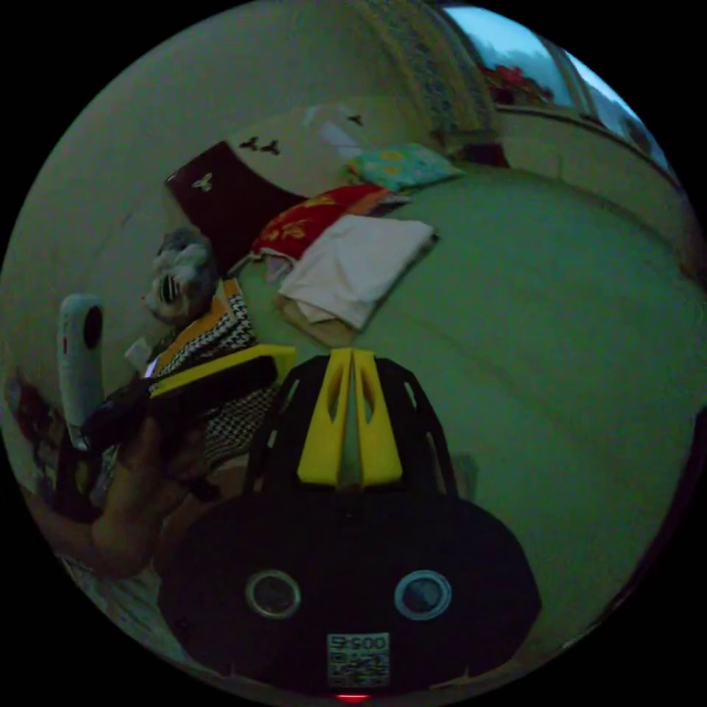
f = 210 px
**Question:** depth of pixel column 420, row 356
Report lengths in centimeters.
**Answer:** 42.1 centimeters.

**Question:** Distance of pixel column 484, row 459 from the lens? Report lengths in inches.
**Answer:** 10.5 inches.

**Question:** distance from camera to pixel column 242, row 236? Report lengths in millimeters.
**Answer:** 1085 millimeters.

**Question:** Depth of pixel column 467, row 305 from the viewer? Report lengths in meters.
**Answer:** 0.431 meters.

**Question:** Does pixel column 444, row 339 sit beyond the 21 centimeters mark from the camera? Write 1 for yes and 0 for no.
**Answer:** 1

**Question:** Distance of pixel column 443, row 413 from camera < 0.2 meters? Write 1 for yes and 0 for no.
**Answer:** 0

